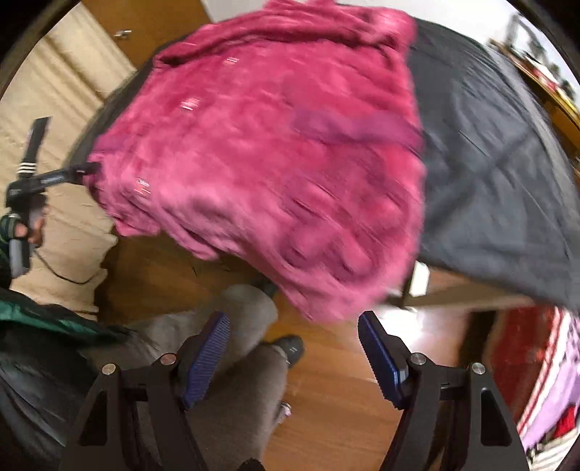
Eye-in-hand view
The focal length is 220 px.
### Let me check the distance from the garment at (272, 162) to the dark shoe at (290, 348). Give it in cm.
64.1 centimetres

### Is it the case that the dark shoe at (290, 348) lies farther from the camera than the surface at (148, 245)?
No

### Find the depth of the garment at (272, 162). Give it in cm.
14.8 centimetres

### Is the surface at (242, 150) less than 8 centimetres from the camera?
No

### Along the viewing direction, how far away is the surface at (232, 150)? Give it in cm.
15.8 centimetres

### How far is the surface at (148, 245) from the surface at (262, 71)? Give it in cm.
115.2 centimetres

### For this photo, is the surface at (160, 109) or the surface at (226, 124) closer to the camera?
The surface at (226, 124)

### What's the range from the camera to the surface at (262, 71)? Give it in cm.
17.5 centimetres

